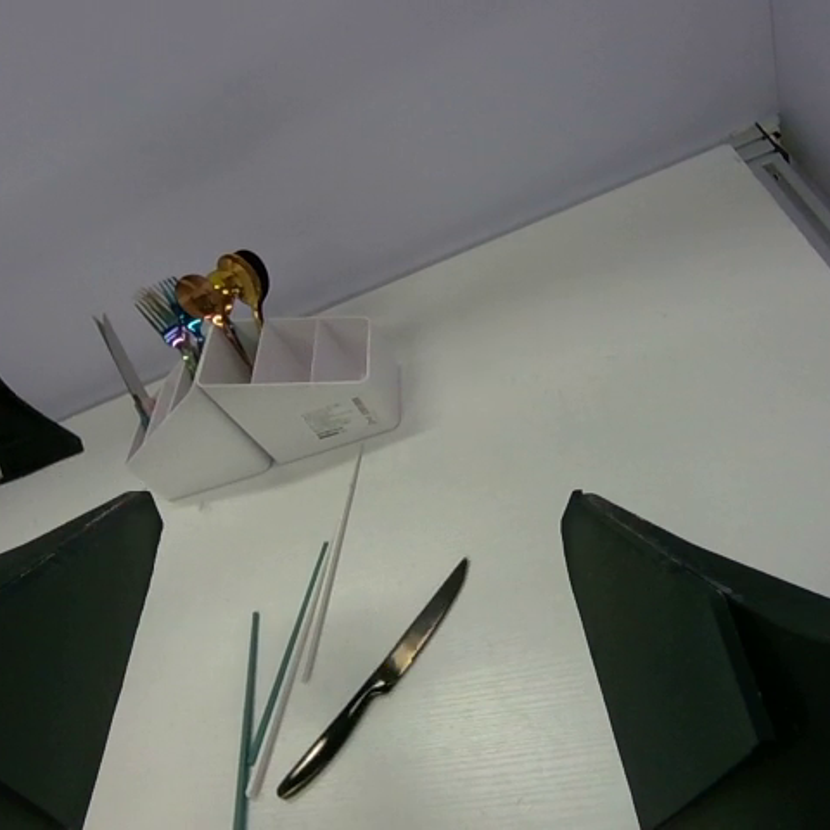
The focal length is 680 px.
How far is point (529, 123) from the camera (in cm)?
70.9
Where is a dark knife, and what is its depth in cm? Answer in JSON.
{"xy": [386, 675], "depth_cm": 49.4}
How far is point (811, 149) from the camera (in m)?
0.629
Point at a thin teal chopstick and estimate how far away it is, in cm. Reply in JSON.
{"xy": [313, 580], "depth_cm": 58.9}
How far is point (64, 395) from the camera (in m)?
1.029
